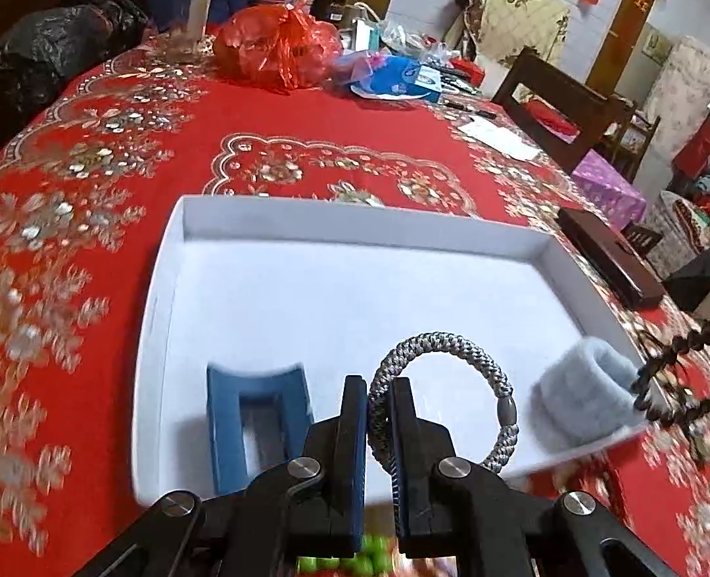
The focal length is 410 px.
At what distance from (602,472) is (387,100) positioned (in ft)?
2.003

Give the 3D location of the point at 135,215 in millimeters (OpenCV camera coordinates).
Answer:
(-178, -59, 290)

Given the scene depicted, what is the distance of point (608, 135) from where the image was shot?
8.815 ft

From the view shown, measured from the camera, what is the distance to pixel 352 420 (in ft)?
0.322

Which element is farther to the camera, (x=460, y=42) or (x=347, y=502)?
(x=460, y=42)

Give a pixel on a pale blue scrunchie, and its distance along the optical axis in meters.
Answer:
(583,390), 0.216 meters

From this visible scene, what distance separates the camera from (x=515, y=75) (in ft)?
3.002

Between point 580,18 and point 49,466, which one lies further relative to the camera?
point 580,18

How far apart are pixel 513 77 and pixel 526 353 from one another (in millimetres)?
941

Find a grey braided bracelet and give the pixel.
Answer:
(465, 349)

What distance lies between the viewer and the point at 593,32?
2.360 m

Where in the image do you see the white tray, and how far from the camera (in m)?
(168, 258), 0.235 m

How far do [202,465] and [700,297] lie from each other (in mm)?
1522

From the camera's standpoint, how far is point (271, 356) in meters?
0.229

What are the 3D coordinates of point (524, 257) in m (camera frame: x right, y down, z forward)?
(0.166, -0.031, 0.373)

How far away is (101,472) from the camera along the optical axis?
0.154 m

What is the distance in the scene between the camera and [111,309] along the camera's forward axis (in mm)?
223

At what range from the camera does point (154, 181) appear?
328mm

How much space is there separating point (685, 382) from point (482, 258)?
0.260m

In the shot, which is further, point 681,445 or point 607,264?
point 607,264
